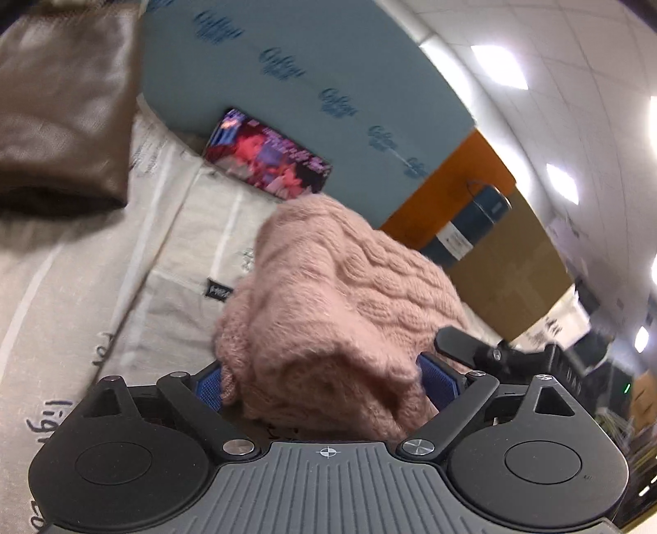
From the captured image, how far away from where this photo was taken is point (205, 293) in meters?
0.170

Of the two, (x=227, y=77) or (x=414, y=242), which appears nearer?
(x=227, y=77)

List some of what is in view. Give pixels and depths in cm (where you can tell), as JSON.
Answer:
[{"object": "brown leather bag", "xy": [62, 102]}, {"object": "blue foam board", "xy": [308, 74], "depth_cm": 28.8}, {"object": "dark flask", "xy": [468, 230], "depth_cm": 50.0}, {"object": "pink cable-knit sweater", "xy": [349, 287]}, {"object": "printed sheet", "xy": [103, 287], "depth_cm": 11.6}, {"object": "phone", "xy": [267, 160], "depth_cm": 33.2}]

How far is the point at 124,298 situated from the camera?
0.123 m

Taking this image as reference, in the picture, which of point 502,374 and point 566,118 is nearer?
point 502,374

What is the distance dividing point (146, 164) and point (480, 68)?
4.363 meters

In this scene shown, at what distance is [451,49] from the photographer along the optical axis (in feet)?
9.771

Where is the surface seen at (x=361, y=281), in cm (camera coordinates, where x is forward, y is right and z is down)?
(14.7, 1.4, -0.1)

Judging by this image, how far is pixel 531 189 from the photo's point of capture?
14.867ft

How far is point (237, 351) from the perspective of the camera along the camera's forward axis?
12.3 cm

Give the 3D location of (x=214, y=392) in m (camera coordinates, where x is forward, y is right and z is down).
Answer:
(0.108, -0.045, 0.042)

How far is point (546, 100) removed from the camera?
2.312 m

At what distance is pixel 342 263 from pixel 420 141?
35.5 centimetres

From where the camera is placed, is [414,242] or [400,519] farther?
[414,242]

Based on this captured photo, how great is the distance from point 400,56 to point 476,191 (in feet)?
1.054

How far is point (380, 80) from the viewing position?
1.046 ft

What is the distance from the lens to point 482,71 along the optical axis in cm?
292.3

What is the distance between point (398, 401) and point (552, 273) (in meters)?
0.787
